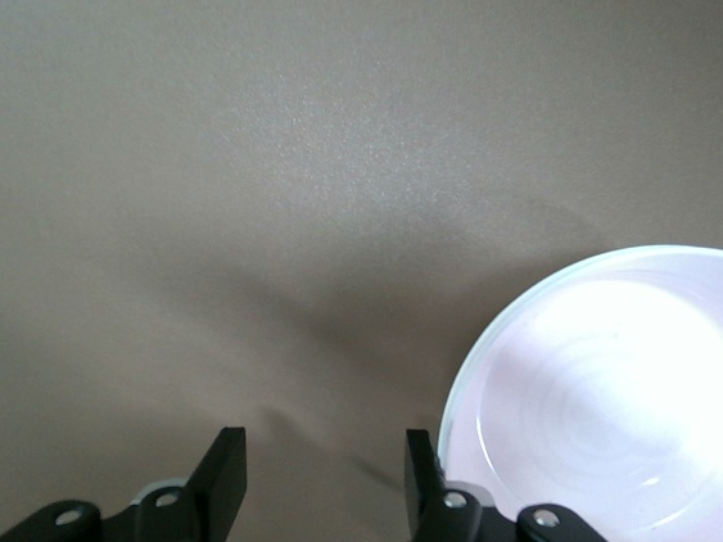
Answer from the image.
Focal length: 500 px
Report the depth value at pixel <382, 260>. Report lengths in cm. Roughly is fine. Digits only. -> 18
Distance from pixel <382, 260> to pixel <364, 166> (cm)? Roughly is fine. Digits only. -> 3
Any idea how far pixel <686, 25> is from pixel <546, 121> (cm)? Roughly is fine. Digits only. -> 5
depth of pixel <673, 8>
Report lengths in cm. Roughly is fine. Digits only. -> 17
What distance is pixel <686, 25> from the camera at (cm)? Roughly is fine. Digits only. -> 17
dist pixel <673, 8> to pixel <168, 439> (cm)? Roughly is fine. Digits only. -> 24
How far is pixel <364, 166> from where the picture was taken (cm)? Roughly is fine. Digits only. -> 18
